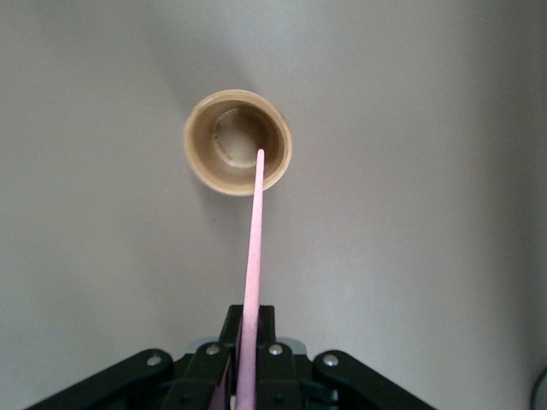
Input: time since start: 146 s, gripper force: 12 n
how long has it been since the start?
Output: 146 s
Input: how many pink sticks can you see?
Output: just one
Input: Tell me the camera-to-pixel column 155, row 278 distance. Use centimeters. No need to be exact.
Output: 42
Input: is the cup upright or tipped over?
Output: it's upright, with its open top facing the camera.
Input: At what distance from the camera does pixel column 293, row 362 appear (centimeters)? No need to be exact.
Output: 11
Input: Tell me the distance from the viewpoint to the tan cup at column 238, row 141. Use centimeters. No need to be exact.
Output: 37
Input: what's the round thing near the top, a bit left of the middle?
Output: a tan cup
